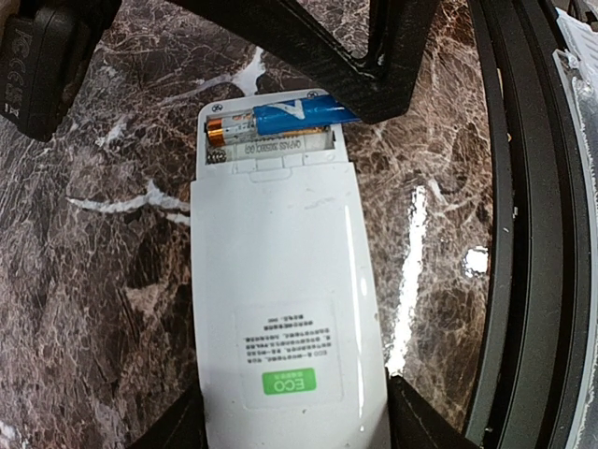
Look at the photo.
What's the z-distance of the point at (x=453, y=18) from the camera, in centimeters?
14.3
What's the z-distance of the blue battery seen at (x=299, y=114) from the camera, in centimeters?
10.1
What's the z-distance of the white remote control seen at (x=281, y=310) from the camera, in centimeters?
8.8
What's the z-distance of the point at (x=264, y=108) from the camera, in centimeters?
10.2
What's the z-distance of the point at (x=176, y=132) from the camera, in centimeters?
12.8
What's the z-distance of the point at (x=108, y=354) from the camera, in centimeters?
10.3
